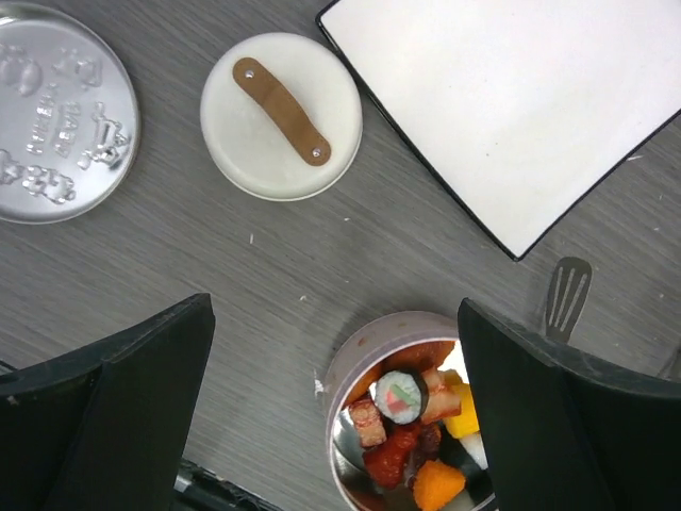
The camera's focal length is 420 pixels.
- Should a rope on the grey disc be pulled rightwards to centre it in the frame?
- yes
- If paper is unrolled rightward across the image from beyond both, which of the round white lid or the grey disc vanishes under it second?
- the round white lid
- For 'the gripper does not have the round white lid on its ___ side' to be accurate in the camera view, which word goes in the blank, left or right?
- right
